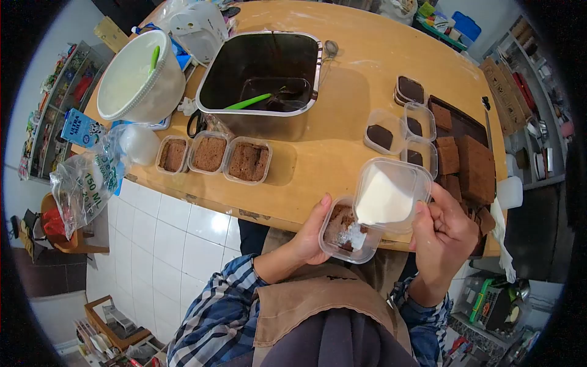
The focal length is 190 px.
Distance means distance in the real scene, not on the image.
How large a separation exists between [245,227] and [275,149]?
1.021ft

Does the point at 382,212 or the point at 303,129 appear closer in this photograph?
the point at 382,212

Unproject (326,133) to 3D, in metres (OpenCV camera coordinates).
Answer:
(0.062, -0.098, 0.345)

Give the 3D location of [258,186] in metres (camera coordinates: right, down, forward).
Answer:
(-0.065, 0.004, 0.341)

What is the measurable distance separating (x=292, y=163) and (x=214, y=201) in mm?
167

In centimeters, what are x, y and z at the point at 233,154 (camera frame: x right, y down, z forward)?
(-10.3, -5.3, 31.1)

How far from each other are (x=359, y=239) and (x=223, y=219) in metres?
0.98

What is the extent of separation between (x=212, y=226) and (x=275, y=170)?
0.90 m

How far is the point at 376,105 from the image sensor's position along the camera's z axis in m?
0.35

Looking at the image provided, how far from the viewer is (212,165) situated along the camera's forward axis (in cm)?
31.1

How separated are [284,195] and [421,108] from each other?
36.5 centimetres

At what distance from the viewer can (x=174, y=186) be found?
13.61 inches

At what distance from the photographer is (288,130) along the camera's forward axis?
34.5cm

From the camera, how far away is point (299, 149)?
346mm

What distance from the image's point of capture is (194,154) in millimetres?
312

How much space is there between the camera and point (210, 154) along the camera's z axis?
0.31m

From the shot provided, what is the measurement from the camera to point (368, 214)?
19.0 centimetres

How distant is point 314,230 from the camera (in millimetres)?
232

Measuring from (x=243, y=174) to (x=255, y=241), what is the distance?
287 mm
